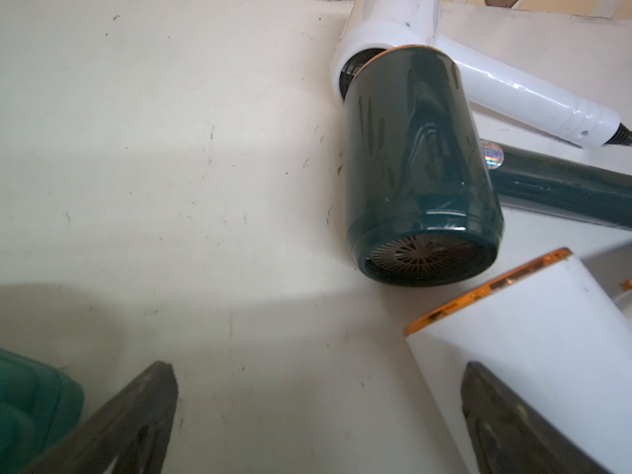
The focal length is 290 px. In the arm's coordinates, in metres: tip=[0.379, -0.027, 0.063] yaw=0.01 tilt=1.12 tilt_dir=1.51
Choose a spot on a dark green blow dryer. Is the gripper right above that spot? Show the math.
Dark green blow dryer: at (428, 178)
Spot straight below the gripper: (303, 396)
Gap right in the picture ≈ 0.045 m
Gap up in the picture ≈ 0.068 m
Picture right, in the arm's axes = (cos(yaw), sin(yaw)) = (cos(0.01), sin(0.01)) = (1.000, 0.010)
Picture up, in the arm's axes = (-sin(yaw), cos(yaw)) = (-0.010, 1.000)
Move = gap right × picture right + gap up × picture up = 0.045 × (1.000, 0.010) + 0.068 × (-0.010, 1.000) = (0.044, 0.068) m
Target = tip + move = (0.379, -0.027) + (0.044, 0.068) = (0.423, 0.041) m
Length of the move = √(0.044² + 0.068²) = 0.081 m
Lined up (within 0.02 m)? 0.081 ≥ 0.02, so no
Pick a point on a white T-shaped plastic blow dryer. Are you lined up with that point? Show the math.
White T-shaped plastic blow dryer: at (396, 12)
Spot straight below the gripper: (303, 396)
Gap right in the picture ≈ 0.049 m
Gap up in the picture ≈ 0.196 m
Picture right, in the arm's axes = (cos(yaw), sin(yaw)) = (cos(0.01), sin(0.01)) = (1.000, 0.010)
Picture up, in the arm's axes = (-sin(yaw), cos(yaw)) = (-0.010, 1.000)
Move = gap right × picture right + gap up × picture up = 0.049 × (1.000, 0.010) + 0.196 × (-0.010, 1.000) = (0.047, 0.196) m
Target = tip + move = (0.379, -0.027) + (0.047, 0.196) = (0.426, 0.169) m
Length of the move = √(0.047² + 0.196²) = 0.202 m
Lined up (within 0.02 m)? 0.202 ≥ 0.02, so no
